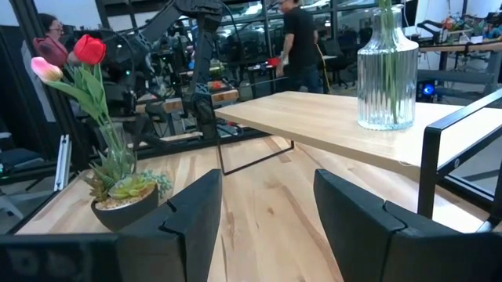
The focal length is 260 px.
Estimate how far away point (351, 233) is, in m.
0.075
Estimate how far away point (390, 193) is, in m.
0.414
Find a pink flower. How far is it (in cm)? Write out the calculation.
Pixel: (49, 73)
Edge pixels: (31, 62), (59, 79)
Size in the image = √((59 − 31)² + (79 − 62)²) = 33 px
True size ≈ 5.1 cm
Depth = focal length × true size / size in the image = 260 × 5.1 / 33 = 40.2 cm
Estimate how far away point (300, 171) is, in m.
0.528
